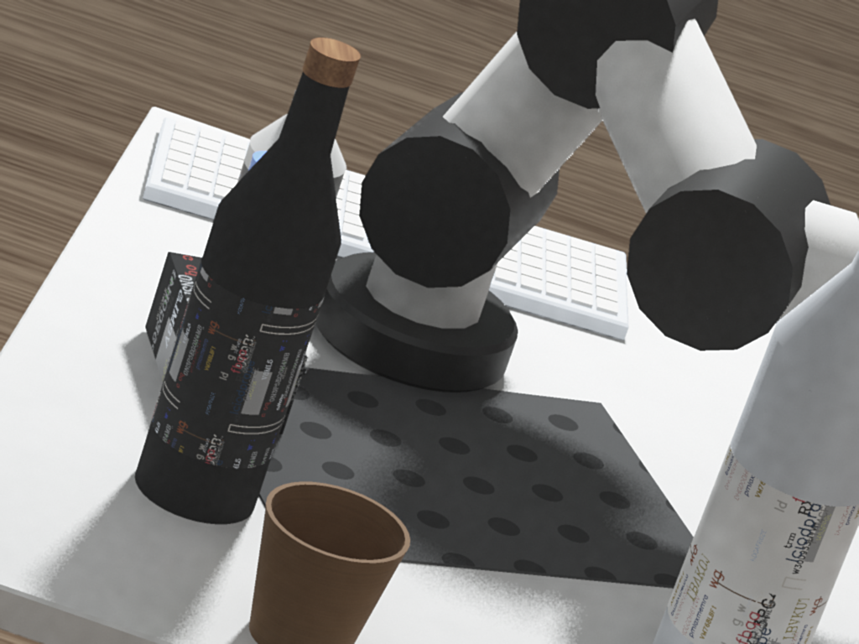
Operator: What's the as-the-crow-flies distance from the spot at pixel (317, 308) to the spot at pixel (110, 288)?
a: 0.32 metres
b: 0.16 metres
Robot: a
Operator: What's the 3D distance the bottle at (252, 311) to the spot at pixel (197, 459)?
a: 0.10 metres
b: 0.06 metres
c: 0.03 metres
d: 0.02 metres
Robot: a
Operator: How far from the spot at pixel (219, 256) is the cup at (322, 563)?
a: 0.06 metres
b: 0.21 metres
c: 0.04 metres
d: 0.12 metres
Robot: b
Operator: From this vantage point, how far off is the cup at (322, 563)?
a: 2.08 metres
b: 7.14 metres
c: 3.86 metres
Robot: a
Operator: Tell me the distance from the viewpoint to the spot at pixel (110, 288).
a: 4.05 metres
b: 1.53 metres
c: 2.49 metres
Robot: c
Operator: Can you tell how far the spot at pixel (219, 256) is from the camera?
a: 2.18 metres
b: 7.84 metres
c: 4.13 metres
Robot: a
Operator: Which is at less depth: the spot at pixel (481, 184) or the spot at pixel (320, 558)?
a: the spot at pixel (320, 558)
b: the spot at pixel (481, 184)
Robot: a
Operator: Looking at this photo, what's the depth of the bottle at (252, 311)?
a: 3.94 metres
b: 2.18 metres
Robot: b
